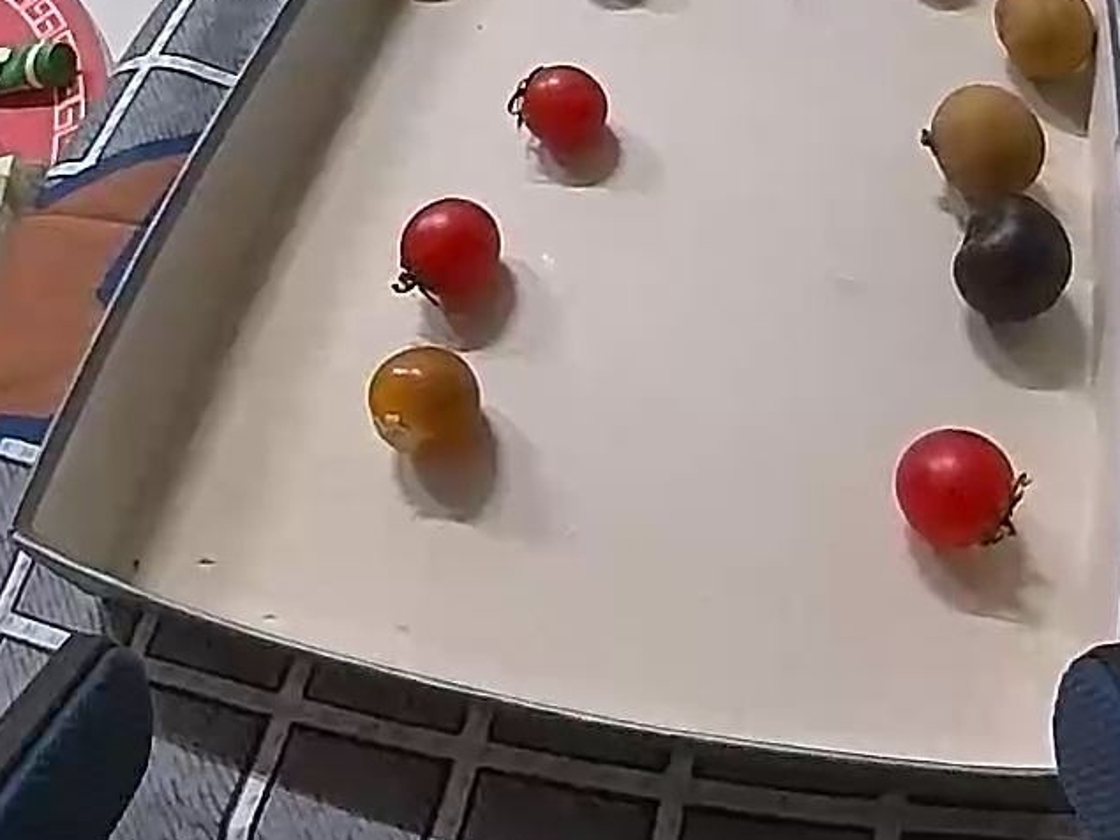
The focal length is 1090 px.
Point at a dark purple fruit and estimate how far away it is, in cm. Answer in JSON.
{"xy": [1011, 269], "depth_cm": 21.2}
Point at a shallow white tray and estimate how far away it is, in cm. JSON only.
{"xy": [669, 540], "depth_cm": 21.1}
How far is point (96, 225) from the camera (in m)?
0.280
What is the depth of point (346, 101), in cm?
29.3
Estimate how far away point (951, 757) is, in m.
0.180
